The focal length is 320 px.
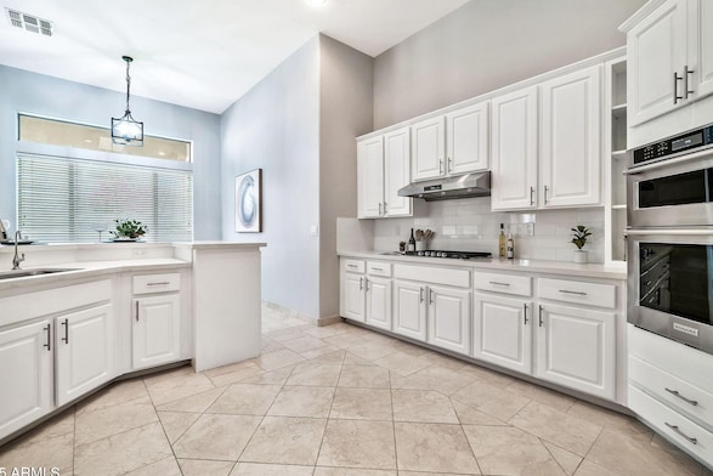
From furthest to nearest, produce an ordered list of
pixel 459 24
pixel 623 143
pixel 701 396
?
pixel 459 24
pixel 623 143
pixel 701 396

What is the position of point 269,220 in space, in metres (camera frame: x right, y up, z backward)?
(-1.33, 0.27, -4.97)

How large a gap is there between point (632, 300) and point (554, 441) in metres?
0.90

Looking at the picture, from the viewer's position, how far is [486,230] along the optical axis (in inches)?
127

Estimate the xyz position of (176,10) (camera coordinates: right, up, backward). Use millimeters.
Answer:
(-1960, 2489, -3568)

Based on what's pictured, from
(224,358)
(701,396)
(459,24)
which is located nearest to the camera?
(701,396)

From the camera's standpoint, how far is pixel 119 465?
159cm

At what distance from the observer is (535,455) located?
1620 mm

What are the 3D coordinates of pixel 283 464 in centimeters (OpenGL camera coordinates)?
(-35, -110, -158)

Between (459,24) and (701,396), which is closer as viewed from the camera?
(701,396)

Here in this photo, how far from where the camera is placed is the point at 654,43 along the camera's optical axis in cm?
171

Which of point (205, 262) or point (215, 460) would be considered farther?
point (205, 262)

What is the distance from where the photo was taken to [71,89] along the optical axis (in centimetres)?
511

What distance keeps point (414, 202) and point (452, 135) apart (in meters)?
0.83

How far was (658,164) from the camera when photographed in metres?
1.66

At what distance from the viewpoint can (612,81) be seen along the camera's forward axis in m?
2.21

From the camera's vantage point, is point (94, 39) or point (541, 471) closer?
point (541, 471)

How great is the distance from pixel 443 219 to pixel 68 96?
597 cm

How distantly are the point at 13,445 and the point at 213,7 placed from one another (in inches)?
158

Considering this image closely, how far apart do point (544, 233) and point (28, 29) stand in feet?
19.8

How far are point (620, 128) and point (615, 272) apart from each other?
112 centimetres

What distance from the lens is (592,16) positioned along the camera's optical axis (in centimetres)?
259

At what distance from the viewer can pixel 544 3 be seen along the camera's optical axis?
113 inches
